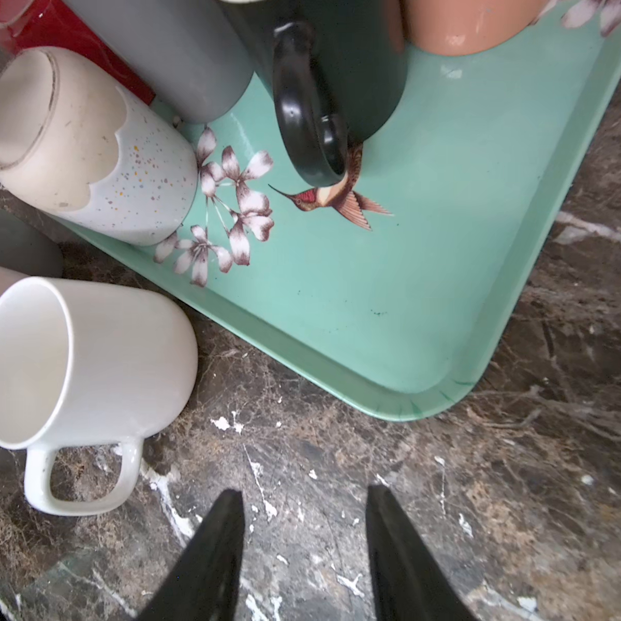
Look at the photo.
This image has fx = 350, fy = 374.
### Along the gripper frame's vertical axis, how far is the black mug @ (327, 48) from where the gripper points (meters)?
Up: 0.114 meters

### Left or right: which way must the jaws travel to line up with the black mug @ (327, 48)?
Right

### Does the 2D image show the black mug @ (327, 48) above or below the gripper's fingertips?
Above

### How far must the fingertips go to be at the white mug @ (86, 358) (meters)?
0.129 meters

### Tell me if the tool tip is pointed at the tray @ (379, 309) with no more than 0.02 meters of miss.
No

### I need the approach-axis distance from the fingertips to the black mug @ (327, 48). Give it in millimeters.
119 millimeters

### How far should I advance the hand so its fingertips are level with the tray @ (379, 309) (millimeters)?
112 millimeters

